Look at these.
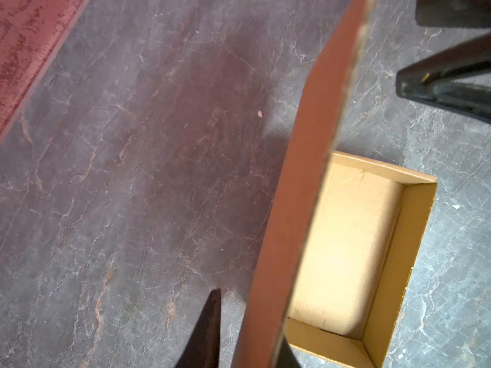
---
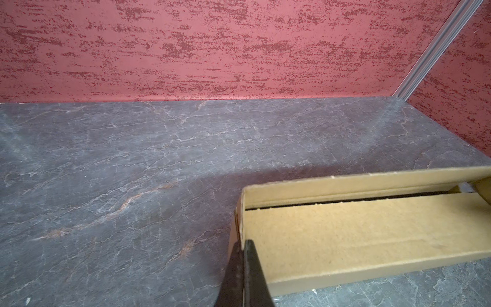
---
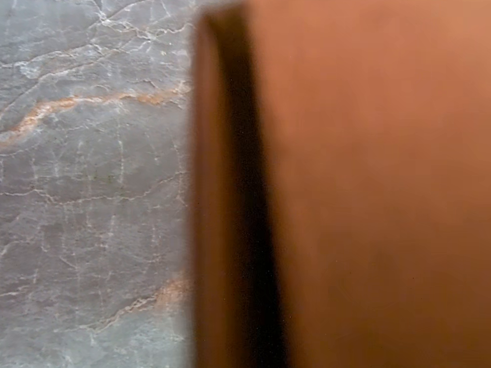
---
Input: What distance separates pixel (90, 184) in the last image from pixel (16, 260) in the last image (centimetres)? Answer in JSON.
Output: {"answer_cm": 4.6}
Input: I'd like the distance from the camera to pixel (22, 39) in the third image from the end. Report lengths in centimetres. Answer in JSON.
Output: {"answer_cm": 26.9}
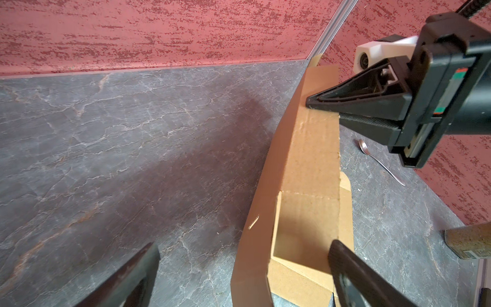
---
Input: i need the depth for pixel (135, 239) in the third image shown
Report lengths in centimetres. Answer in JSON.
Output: {"answer_cm": 18.2}
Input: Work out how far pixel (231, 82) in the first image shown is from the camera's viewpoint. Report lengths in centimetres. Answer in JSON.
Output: {"answer_cm": 26.4}
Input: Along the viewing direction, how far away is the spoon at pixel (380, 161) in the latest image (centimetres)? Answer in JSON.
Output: {"answer_cm": 48.7}
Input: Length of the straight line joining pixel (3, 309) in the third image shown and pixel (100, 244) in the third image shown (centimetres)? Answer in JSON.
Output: {"answer_cm": 4.8}
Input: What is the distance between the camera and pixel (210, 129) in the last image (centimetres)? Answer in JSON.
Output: {"answer_cm": 35.1}
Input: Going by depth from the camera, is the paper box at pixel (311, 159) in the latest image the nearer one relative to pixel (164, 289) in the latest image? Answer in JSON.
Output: {"answer": true}
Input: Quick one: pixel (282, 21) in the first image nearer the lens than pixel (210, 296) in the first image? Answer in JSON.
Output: {"answer": false}
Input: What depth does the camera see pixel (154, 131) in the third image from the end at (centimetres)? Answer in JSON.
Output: {"answer_cm": 36.5}
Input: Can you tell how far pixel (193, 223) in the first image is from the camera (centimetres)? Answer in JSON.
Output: {"answer_cm": 27.5}
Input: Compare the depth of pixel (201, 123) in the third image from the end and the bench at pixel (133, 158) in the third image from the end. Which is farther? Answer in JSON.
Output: {"answer": "pixel (201, 123) in the third image from the end"}
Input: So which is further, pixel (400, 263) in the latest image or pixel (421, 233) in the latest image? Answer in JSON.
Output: {"answer": "pixel (421, 233) in the latest image"}
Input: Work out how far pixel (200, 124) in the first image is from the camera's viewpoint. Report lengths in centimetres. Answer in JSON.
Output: {"answer_cm": 26.9}
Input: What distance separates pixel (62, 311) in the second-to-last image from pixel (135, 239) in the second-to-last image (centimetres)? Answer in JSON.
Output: {"answer_cm": 4.3}
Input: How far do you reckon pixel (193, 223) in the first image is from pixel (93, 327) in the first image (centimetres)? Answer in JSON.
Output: {"answer_cm": 21.4}
